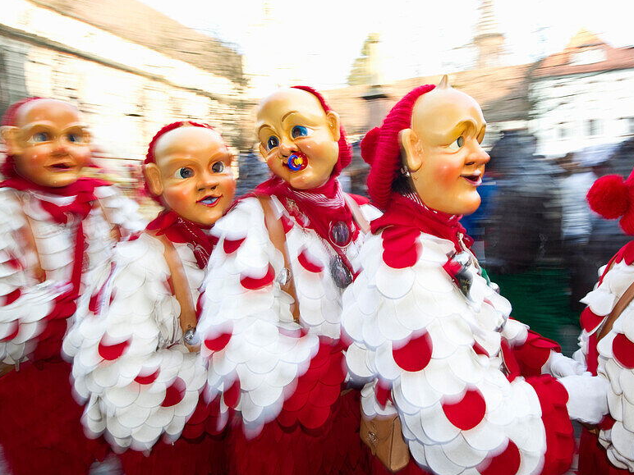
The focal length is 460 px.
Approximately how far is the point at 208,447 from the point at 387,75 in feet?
16.0

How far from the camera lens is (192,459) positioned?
1.71 meters

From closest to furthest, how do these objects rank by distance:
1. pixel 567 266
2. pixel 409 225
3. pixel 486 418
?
pixel 486 418
pixel 409 225
pixel 567 266

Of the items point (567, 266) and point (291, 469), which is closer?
point (291, 469)

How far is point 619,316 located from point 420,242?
57 centimetres

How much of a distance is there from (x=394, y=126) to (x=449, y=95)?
6.5 inches

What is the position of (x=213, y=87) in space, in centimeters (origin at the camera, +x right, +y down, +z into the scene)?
(-121, -178, 554)

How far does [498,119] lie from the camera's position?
4.89 metres

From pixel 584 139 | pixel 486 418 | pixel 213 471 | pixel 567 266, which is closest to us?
pixel 486 418

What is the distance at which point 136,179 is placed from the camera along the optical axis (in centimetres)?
257

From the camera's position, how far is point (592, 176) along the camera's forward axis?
10.2 feet

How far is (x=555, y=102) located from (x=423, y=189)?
438 centimetres

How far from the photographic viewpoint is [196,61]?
223 inches

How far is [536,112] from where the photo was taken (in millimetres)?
4791

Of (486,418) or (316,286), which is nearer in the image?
(486,418)

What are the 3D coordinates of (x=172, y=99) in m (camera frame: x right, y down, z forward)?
(-1.68, -1.63, 5.55)

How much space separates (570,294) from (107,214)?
2.62 metres

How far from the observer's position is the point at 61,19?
18.2ft

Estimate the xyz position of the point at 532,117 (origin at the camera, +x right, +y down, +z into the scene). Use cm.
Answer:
(235, -131, 481)

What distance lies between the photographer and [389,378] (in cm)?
109

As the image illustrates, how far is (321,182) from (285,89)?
1.12 ft

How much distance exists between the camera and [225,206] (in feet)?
5.86

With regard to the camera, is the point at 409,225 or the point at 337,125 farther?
the point at 337,125
